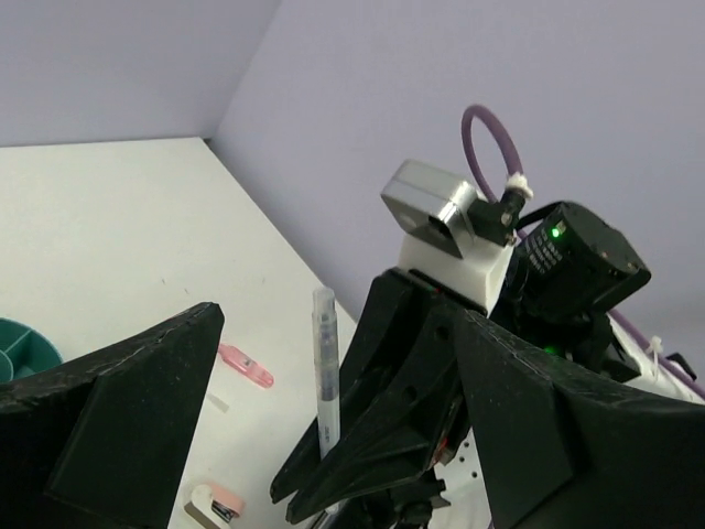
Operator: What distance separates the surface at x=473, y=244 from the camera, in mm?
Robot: 212 mm
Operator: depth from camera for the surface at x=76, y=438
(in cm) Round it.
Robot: 7 cm
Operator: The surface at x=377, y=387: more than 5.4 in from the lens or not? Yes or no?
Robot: yes
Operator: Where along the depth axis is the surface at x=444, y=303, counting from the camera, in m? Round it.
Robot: 0.22 m
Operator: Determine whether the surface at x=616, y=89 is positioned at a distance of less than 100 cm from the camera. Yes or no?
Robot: yes
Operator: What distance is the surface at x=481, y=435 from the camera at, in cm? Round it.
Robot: 12 cm
